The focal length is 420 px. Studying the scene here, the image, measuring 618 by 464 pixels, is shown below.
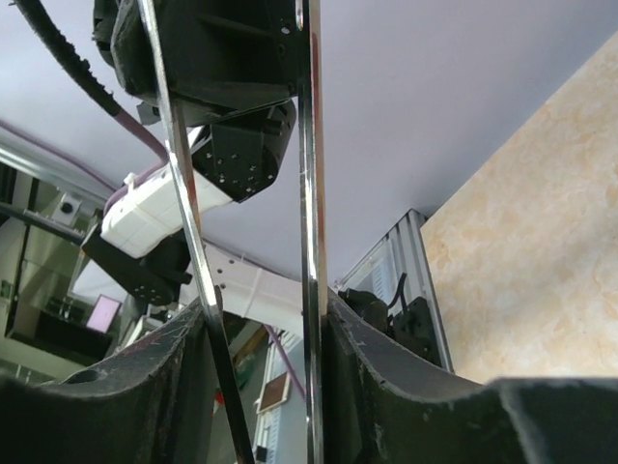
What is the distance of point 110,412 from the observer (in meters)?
0.044

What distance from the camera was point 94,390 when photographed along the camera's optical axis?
59 millimetres

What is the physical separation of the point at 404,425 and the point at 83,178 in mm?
856

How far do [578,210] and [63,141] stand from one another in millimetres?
803

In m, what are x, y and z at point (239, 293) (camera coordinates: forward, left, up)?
(0.487, 0.082, -0.072)

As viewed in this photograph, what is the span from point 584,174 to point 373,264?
1.352 feet

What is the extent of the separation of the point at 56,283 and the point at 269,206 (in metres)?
3.840

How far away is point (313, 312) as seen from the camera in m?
0.111

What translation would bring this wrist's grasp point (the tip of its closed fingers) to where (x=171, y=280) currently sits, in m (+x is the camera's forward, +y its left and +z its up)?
(0.327, 0.146, -0.035)

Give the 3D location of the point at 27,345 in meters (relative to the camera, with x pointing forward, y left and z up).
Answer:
(3.926, 2.802, -1.128)

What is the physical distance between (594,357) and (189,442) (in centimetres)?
41.5

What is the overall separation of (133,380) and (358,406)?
1.50 inches

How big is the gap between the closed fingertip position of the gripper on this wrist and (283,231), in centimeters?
70.0

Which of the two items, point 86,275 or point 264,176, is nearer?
point 264,176

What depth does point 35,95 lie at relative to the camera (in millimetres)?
681

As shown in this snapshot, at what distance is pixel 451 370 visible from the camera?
1.726 ft

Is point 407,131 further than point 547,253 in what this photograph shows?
Yes

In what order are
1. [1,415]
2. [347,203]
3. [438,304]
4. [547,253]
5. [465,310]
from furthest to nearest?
[347,203]
[438,304]
[465,310]
[547,253]
[1,415]

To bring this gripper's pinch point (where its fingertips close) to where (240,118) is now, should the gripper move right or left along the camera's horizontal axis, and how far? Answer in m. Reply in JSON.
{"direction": "left", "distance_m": 0.031}

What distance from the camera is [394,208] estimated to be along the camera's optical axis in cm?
80.2

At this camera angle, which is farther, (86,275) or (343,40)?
(86,275)

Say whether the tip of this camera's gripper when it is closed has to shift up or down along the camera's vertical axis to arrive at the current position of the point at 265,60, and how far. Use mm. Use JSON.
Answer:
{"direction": "up", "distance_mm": 86}

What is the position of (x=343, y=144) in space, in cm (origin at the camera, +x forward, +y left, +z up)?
(72.3, -5.7, 15.0)

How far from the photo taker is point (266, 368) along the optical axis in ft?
3.548

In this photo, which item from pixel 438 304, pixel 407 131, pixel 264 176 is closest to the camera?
pixel 264 176

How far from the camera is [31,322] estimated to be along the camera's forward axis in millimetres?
3875

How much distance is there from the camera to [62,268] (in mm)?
3771
